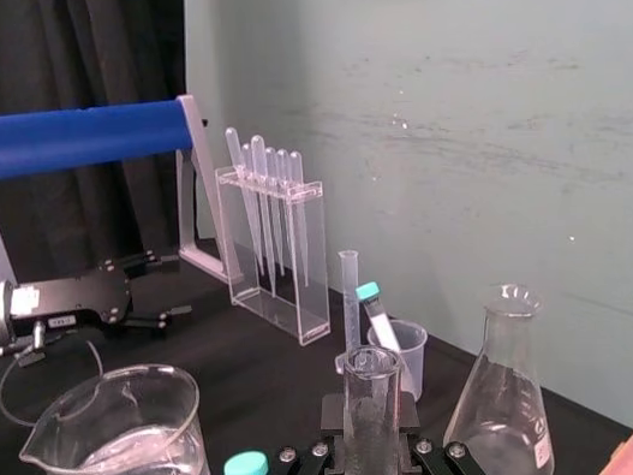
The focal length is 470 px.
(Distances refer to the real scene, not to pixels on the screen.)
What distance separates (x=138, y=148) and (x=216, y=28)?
0.779m

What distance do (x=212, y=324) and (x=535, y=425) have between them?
16.40 inches

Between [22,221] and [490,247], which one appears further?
[22,221]

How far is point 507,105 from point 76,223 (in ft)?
3.146

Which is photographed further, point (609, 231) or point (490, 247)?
point (490, 247)

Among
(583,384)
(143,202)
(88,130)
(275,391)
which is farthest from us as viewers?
(143,202)

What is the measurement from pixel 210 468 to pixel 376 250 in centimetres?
67.3

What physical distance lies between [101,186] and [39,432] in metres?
0.871

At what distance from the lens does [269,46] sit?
1.126 metres

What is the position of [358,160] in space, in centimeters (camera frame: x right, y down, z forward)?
(8.9, -16.0, 98.7)

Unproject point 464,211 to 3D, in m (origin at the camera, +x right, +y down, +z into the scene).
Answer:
(0.256, -0.046, 0.809)

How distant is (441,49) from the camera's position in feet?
2.499

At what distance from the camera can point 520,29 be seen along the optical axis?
0.650 metres

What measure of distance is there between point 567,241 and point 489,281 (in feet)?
0.535

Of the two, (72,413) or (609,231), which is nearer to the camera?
(72,413)

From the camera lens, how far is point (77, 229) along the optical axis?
1.127 meters

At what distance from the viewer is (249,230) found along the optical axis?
66.5 cm

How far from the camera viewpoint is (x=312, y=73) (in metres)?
1.030

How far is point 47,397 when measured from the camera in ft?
1.665

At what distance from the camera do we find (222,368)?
53.5cm

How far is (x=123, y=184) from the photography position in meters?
1.098

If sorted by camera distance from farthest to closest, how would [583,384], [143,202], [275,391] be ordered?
[143,202] → [583,384] → [275,391]

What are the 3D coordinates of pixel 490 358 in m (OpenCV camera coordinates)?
(0.128, 0.089, 0.339)
